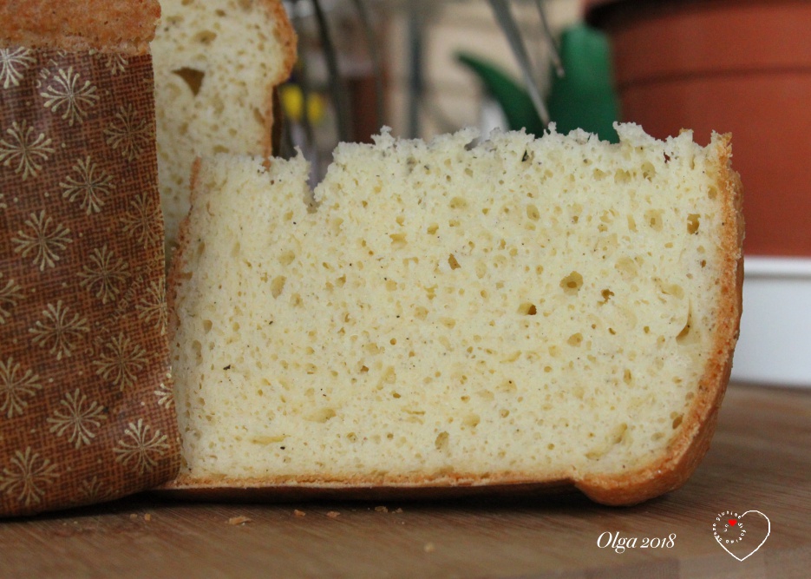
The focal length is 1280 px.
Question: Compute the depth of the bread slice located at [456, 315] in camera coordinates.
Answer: 29.1 cm

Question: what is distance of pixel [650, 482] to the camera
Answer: 27.7 cm

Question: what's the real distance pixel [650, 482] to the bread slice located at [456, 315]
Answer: 5.7 cm

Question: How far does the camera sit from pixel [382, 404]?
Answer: 29.4 cm

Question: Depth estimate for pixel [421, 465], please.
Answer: 29.0 cm

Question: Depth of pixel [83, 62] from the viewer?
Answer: 27.3 cm

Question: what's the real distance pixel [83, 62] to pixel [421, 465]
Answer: 11.6 cm

